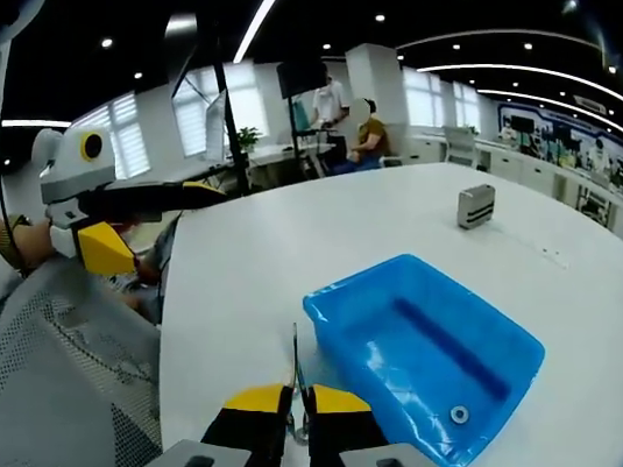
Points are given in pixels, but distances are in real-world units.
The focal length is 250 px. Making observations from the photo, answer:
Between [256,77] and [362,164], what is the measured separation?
3.031 metres

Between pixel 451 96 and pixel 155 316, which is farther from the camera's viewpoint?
pixel 451 96

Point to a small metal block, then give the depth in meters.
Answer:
[478, 205], 0.373 meters

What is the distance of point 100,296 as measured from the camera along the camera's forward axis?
0.598 feet

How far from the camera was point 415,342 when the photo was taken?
190 millimetres

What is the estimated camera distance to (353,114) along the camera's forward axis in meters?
2.101

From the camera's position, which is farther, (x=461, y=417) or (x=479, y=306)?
(x=479, y=306)

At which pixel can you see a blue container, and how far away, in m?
(420, 354), 0.178 m

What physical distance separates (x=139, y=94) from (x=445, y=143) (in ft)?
15.417

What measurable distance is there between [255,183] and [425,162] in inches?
85.02

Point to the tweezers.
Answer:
[297,368]

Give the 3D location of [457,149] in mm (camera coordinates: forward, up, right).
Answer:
(2362, 1010, 1665)

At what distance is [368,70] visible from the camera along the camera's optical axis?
9.942 ft

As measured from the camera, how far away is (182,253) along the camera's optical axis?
42.3 centimetres

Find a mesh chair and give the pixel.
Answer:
(49, 411)

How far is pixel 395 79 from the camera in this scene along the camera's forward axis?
3.191 m

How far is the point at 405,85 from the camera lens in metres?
4.195

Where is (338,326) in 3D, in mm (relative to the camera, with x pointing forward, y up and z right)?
(210, -83, 25)

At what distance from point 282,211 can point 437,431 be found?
1.651 feet

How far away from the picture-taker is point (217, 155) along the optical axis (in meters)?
0.755

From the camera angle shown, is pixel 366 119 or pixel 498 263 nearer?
pixel 498 263
